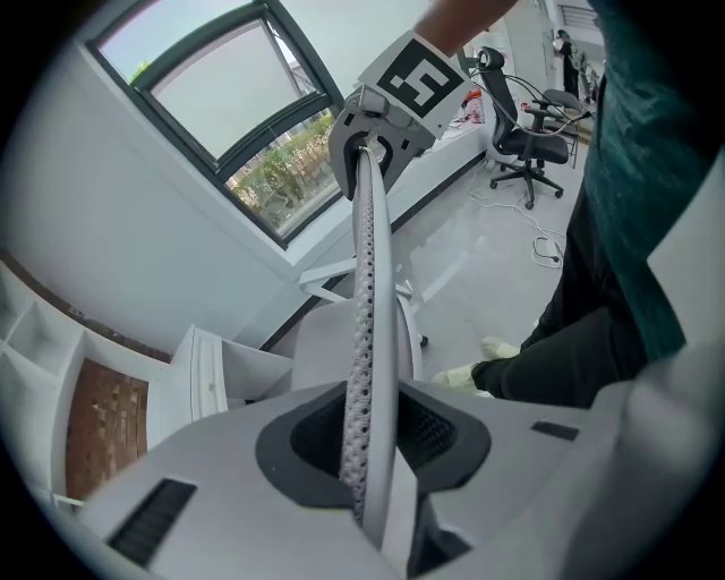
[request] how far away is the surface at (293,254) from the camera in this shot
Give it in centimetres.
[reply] Roughly 114.5 centimetres.
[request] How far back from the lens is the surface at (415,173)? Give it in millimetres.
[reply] I'd estimate 1130 millimetres.
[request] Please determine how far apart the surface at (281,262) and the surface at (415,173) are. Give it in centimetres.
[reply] About 116.9 centimetres.
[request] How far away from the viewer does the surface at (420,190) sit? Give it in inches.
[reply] The surface at (420,190) sits about 49.1 inches away.
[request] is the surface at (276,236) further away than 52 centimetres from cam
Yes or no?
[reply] Yes.
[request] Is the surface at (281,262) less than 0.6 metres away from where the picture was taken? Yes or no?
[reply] No.
